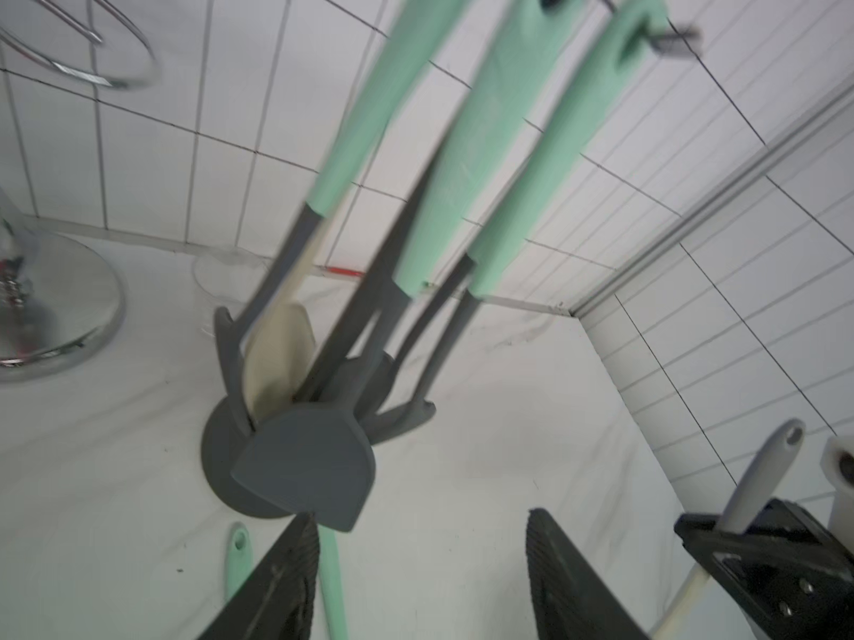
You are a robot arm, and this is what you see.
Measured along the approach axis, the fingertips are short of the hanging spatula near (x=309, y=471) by 11.4 centimeters.
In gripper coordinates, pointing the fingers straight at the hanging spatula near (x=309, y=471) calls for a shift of 7.3 centimeters left and 10.9 centimeters down.
